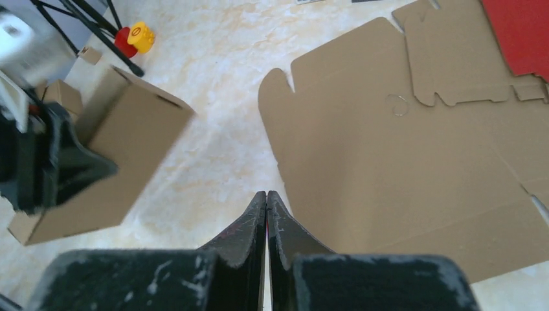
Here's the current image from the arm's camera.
**Pixel column 406, row 85 from the table at column 188, row 175, distance, in m?**
0.345 m

**What is the distance between the camera and the table at column 188, row 175, in m?**
0.443 m

**closer one? pixel column 320, row 149 / pixel column 278, row 52**
pixel column 320, row 149

**I need to know: is pixel column 480, row 245 over 0.5 m from the camera?**
no

